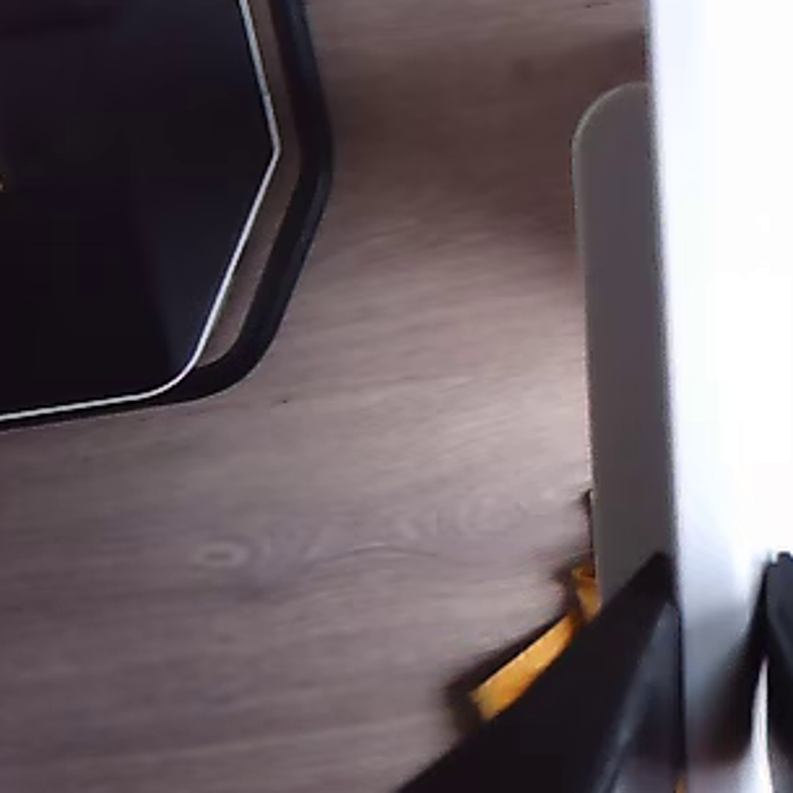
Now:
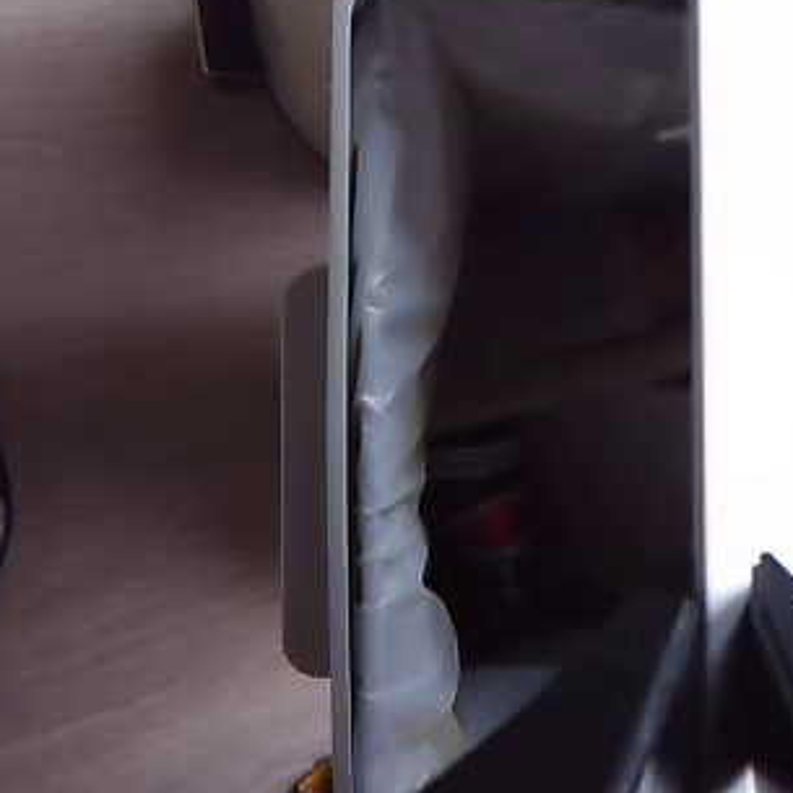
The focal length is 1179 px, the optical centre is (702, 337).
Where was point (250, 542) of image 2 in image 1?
[563, 234]
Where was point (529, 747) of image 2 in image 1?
on the gripper
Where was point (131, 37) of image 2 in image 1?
out of view
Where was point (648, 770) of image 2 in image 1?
on the gripper
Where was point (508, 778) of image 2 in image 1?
on the gripper
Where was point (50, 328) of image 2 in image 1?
out of view
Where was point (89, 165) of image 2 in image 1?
out of view
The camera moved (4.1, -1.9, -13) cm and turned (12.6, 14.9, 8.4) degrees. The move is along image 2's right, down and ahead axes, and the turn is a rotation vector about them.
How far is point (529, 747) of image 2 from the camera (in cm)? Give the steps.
Same point in image 1: it moves with the camera, so can't triangulate
Depth by eye ≈ 8.8 cm
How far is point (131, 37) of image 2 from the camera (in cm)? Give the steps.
Same point in image 1: out of view, so can't triangulate
Depth by eye ≈ 85.1 cm
